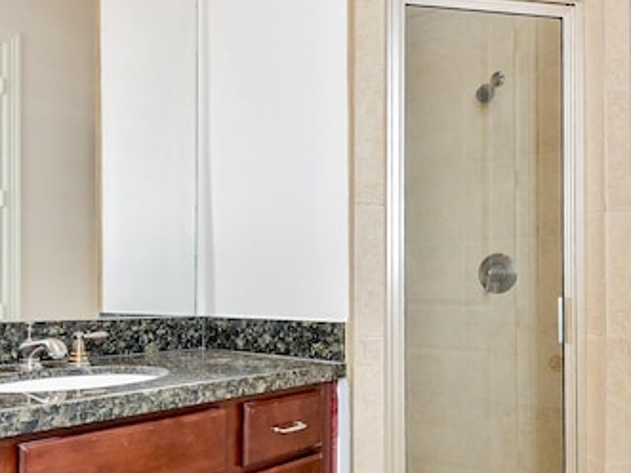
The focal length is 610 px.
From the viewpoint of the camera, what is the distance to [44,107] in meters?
1.69

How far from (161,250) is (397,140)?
802mm

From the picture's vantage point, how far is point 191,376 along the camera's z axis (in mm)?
1329

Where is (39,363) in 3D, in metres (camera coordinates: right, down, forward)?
(-0.68, 0.31, 1.49)

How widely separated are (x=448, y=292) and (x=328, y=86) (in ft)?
2.27

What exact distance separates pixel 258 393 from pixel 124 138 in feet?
3.10

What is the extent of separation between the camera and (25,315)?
1567mm

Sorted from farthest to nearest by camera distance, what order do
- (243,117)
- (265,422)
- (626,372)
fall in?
(243,117), (626,372), (265,422)

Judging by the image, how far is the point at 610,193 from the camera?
1636 mm

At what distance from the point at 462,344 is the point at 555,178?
57 centimetres

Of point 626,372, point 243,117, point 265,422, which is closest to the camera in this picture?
point 265,422

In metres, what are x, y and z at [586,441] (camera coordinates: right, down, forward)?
(0.77, 0.58, 1.65)

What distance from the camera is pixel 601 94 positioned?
1.68 meters

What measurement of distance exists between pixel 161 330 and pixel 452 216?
0.95 meters

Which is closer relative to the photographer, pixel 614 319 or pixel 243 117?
pixel 614 319

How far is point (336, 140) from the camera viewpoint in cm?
164

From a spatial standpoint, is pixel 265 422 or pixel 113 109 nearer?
pixel 265 422

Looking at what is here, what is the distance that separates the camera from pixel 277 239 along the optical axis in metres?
1.75

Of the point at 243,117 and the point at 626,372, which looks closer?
the point at 626,372

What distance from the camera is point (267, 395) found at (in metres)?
1.36

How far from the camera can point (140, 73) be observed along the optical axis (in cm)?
192

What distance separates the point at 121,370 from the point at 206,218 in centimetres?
61

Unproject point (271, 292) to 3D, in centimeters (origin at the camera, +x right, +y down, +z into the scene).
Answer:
(-13, 17, 176)
